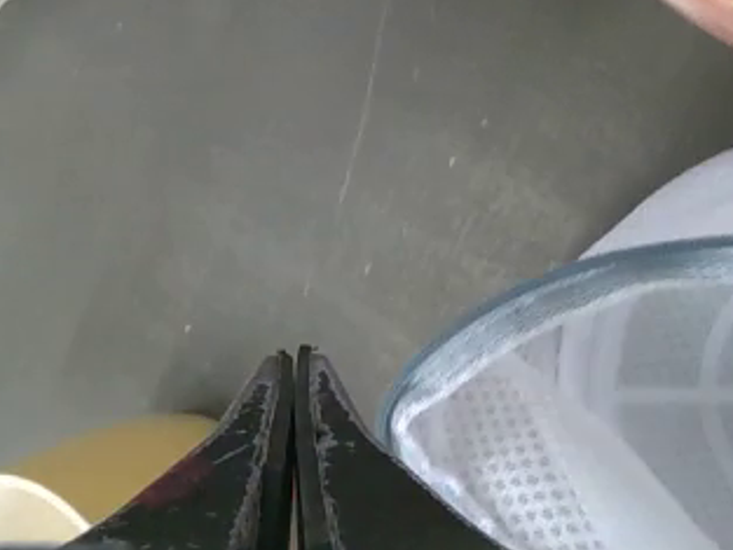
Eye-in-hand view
**Question:** Is it more than 200 mm from the camera to the point at (521, 10)?
**Answer:** Yes.

**Question:** Is it more than 540 mm from the camera to the point at (118, 377)?
**Answer:** No.

**Question:** Is it more than 800 mm from the camera to the point at (3, 366)?
**Answer:** No.

